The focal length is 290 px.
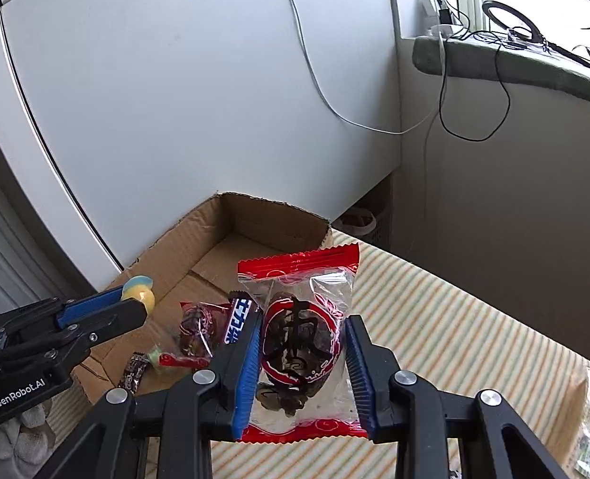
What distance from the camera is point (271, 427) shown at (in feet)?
0.31

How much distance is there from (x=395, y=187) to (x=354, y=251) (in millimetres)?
647

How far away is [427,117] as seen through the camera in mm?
536

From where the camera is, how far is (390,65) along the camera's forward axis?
1.637 feet

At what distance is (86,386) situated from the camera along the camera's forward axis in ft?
0.59

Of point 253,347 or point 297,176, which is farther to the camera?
point 297,176

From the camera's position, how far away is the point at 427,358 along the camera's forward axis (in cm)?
21.1

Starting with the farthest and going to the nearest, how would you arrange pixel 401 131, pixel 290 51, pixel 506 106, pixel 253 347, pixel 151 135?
pixel 401 131 → pixel 506 106 → pixel 290 51 → pixel 151 135 → pixel 253 347

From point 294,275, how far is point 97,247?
254 millimetres

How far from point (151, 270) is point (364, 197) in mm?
565

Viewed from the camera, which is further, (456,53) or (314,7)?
(456,53)

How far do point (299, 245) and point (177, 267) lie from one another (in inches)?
5.78

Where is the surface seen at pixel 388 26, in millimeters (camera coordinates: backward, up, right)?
(-450, 429, 185)

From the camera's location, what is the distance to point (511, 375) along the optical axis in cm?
17.5

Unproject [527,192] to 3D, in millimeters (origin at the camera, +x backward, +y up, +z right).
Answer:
(-440, 99, 459)

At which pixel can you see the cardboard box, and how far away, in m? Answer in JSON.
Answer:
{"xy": [184, 242], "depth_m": 0.329}

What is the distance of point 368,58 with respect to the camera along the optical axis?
0.45 meters

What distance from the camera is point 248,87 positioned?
326 millimetres
